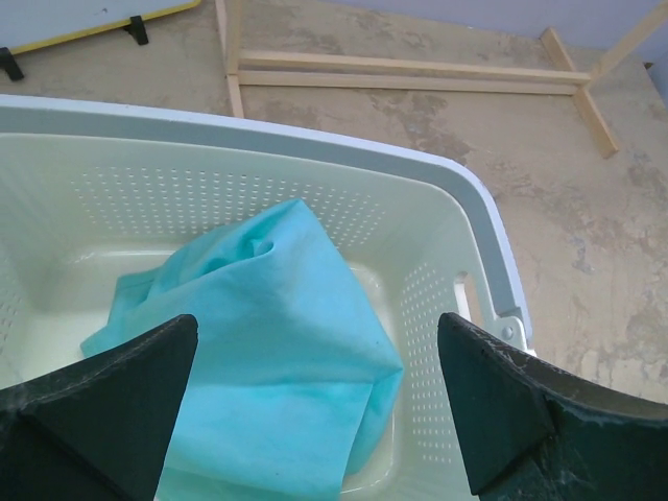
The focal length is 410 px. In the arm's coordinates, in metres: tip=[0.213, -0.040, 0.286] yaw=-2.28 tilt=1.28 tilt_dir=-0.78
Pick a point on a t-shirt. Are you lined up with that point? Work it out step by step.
T-shirt: at (261, 344)
Going straight down, the gripper lands at: (266, 384)
Gap right in the picture ≈ -0.007 m
Gap up in the picture ≈ 0.025 m
Picture right, in the arm's axes = (cos(yaw), sin(yaw)) = (cos(-2.28), sin(-2.28)) = (-0.651, -0.759)
Picture up, in the arm's axes = (-sin(yaw), cos(yaw)) = (0.759, -0.651)
Move = gap right × picture right + gap up × picture up = -0.007 × (-0.651, -0.759) + 0.025 × (0.759, -0.651) = (0.024, -0.011) m
Target = tip + move = (0.213, -0.040) + (0.024, -0.011) = (0.237, -0.051) m
Distance to move = √(0.024² + (-0.011)²) = 0.026 m
Lined up (within 0.02 m)? 0.026 ≥ 0.02, so no
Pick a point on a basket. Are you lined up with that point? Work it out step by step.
Basket: at (491, 235)
Going straight down, the gripper lands at: (266, 384)
Gap right in the picture ≈ 0.145 m
Gap up in the picture ≈ 0.097 m
Picture right, in the arm's axes = (cos(yaw), sin(yaw)) = (cos(-2.28), sin(-2.28)) = (-0.651, -0.759)
Picture up, in the arm's axes = (-sin(yaw), cos(yaw)) = (0.759, -0.651)
Move = gap right × picture right + gap up × picture up = 0.145 × (-0.651, -0.759) + 0.097 × (0.759, -0.651) = (-0.021, -0.173) m
Target = tip + move = (0.213, -0.040) + (-0.021, -0.173) = (0.192, -0.213) m
Distance to move = √((-0.021)² + (-0.173)²) = 0.174 m
Lined up (within 0.02 m)? 0.174 ≥ 0.02, so no
